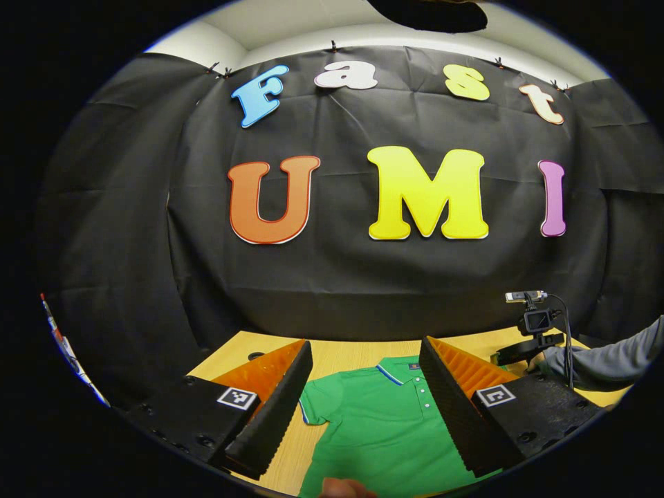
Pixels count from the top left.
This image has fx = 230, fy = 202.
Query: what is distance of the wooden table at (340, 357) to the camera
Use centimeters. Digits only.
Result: 52.5
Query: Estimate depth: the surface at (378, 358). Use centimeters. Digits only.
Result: 50.0
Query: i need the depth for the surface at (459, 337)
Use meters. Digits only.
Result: 0.537
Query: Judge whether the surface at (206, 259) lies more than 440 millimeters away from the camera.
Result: Yep
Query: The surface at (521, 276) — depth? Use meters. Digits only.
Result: 0.484
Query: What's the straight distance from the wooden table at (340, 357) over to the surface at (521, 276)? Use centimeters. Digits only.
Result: 60.4
